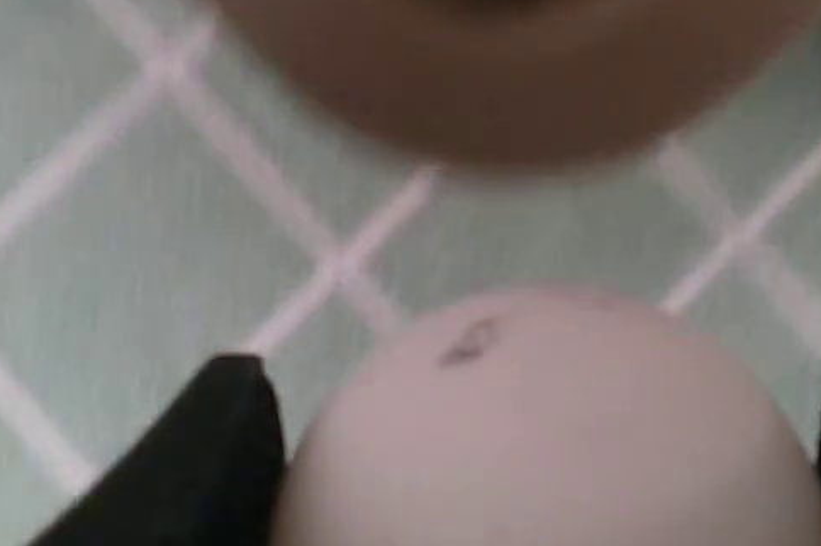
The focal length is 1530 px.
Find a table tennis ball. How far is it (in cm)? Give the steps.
Pixel: (552, 509)
Opposite edges: (284, 487), (820, 487)
Size in the image = 820 − 284 = 536 px
Physical size ≈ 3.6 cm
Distance = focal length × physical size / size in the image = 1530 × 3.6 / 536 = 10.3 cm
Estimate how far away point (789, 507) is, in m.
0.100
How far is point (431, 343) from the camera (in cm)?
10.3
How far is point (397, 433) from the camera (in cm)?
9.8
